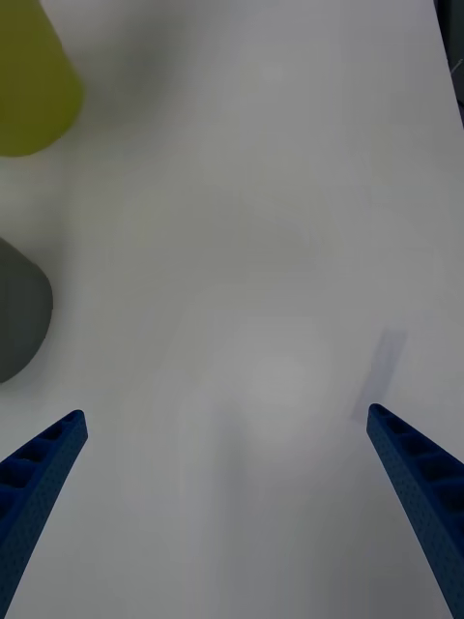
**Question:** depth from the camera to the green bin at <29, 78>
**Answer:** Approx. 39.8 cm.

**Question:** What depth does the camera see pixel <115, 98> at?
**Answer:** Approx. 48.4 cm.

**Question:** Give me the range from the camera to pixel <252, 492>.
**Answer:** Approx. 31.5 cm.

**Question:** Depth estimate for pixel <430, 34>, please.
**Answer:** Approx. 42.4 cm.

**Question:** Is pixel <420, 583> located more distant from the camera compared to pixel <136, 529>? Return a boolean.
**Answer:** False

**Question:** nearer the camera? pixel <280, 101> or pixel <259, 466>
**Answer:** Pixel <259, 466>.

